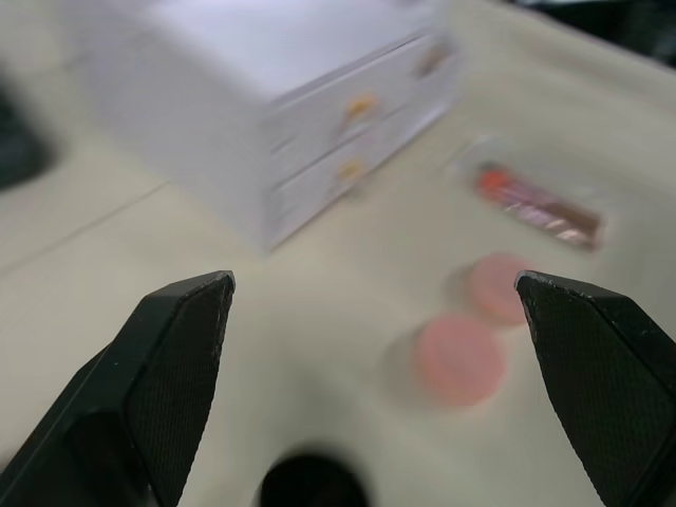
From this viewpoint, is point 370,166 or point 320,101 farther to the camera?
point 370,166

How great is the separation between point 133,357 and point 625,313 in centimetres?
8.1

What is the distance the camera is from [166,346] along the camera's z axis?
0.213 ft

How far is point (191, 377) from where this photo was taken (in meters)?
0.074

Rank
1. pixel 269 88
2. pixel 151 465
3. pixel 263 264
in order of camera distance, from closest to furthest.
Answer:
pixel 151 465, pixel 269 88, pixel 263 264

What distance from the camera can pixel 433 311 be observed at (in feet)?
0.956

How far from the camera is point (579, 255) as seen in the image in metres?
0.341

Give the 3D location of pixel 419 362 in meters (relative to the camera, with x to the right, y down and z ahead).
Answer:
(0.051, 0.070, 0.260)

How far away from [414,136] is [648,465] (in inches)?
13.99

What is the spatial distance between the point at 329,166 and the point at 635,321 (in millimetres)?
231

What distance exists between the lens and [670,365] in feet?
0.199

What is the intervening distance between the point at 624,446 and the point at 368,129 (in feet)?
0.856

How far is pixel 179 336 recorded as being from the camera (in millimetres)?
69

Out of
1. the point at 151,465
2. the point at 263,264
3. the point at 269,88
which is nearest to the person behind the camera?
the point at 151,465

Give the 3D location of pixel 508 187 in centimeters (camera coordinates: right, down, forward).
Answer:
(16.0, -6.0, 38.8)

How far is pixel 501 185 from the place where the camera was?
38.8cm

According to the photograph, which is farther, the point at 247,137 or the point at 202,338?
the point at 247,137

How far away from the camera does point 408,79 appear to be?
0.308 m

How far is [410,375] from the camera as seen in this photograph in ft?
0.842

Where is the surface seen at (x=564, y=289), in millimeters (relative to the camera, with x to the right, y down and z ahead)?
(46, 8, 83)

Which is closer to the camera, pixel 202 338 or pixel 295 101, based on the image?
pixel 202 338

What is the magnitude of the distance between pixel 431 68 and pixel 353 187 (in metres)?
0.117
